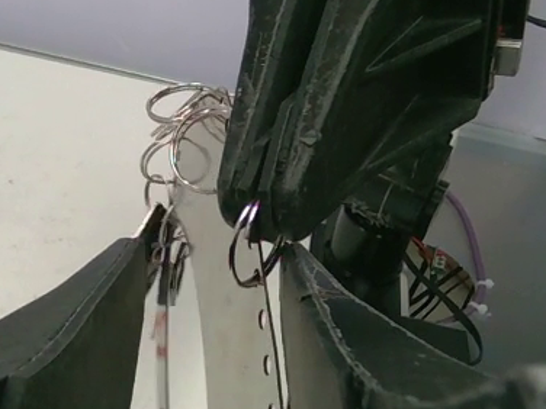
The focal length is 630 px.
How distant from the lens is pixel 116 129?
654 millimetres

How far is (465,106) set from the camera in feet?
0.547

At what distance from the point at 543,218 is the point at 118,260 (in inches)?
24.72

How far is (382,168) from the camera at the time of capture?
0.145m

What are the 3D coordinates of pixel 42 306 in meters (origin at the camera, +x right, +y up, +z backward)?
(-0.037, -0.016, -0.099)

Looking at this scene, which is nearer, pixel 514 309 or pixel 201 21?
pixel 514 309

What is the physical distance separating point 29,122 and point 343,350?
2.038 ft

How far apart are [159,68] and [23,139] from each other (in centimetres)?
24.3

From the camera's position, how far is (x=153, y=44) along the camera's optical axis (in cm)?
78.5

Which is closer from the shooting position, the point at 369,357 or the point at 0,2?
the point at 369,357

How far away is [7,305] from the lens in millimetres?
463

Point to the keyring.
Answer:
(186, 121)

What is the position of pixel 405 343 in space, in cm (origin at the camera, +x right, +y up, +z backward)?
(1.8, -1.9, -8.9)

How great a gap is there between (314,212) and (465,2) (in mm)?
71

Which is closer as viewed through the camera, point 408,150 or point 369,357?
point 369,357

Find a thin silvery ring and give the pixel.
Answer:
(247, 245)

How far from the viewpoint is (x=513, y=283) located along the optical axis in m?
0.587

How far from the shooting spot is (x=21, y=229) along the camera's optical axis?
52.3cm

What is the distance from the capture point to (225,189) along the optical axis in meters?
0.128
